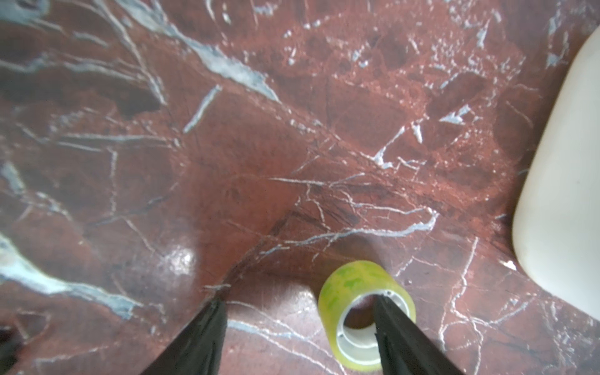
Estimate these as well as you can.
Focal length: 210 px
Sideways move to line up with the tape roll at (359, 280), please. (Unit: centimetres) right: 2.7
